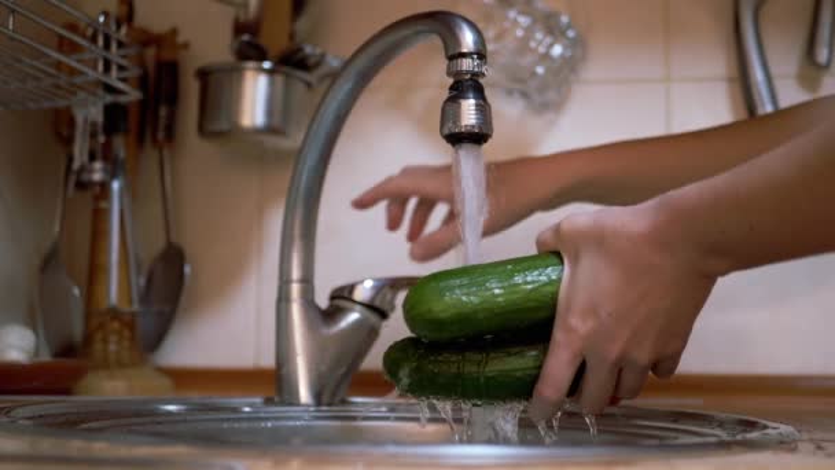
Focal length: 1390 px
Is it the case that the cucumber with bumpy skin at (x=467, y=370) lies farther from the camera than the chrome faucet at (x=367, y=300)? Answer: No
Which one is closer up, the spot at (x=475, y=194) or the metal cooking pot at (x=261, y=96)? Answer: The spot at (x=475, y=194)
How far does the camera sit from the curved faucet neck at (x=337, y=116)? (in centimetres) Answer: 104.0 centimetres
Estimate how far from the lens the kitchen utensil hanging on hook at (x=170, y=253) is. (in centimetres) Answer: 130.2 centimetres
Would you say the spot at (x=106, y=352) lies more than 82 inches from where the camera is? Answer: No
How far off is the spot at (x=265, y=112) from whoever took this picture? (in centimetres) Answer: 122.3 centimetres
